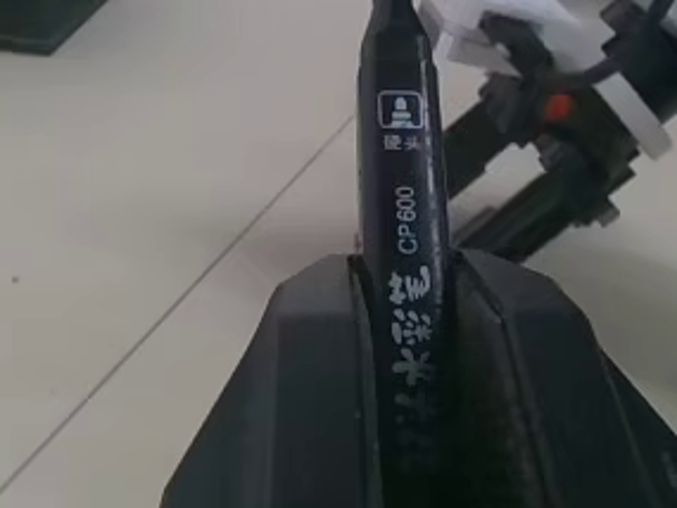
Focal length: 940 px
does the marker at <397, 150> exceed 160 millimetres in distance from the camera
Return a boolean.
false
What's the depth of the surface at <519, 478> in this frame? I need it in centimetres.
6.4 centimetres
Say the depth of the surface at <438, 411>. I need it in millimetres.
81 millimetres
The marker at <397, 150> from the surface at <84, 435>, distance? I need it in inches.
10.0 inches
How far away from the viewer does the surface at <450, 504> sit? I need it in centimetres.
7.7 centimetres
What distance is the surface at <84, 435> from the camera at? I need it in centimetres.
32.4 centimetres
